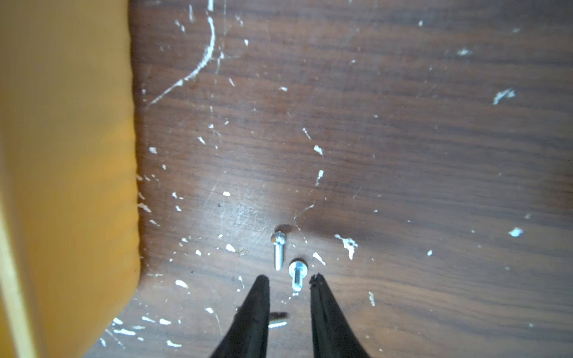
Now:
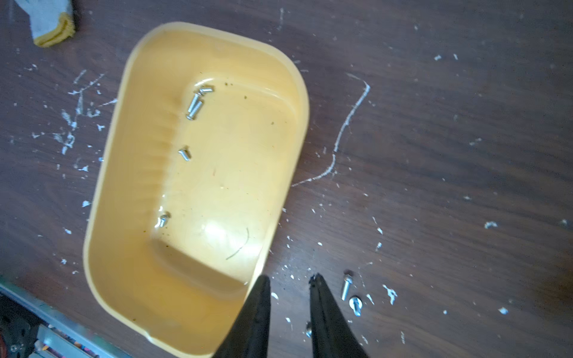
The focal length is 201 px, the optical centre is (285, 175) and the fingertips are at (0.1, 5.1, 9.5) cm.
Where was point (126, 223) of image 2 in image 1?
out of view
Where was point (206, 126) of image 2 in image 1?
out of view
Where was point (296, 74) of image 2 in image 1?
out of view
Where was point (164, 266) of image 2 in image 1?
out of view
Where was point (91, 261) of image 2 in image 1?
out of view
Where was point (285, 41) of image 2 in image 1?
out of view
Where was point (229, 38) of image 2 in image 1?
out of view
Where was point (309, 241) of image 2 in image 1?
[209, 193]
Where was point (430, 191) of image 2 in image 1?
[398, 54]
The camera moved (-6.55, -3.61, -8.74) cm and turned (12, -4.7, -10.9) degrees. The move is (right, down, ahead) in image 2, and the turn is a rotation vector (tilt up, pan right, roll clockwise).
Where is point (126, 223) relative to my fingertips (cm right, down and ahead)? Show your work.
Match in image 1: out of view, so can't triangulate
Estimated depth ~ 21.4 cm
Right of the camera ~ -17.1 cm
Down from the camera ~ 4.7 cm
From the fingertips = (right, down, depth) - fingertips = (-17.1, 4.7, 21.4) - (0.1, 5.1, 9.5) = (-17.2, -0.4, 11.9) cm
Would closing now pinch that exact spot? no
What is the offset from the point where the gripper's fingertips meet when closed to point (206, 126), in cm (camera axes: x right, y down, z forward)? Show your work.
Match in image 1: out of view, so can't triangulate
Estimated depth ~ 22.9 cm
Right of the camera ~ -9.0 cm
Down from the camera ~ -5.2 cm
From the fingertips = (right, down, depth) - fingertips = (-9.0, -5.2, 22.9) - (0.1, 5.1, 9.5) = (-9.1, -10.3, 13.4) cm
Would closing now pinch that exact spot? no
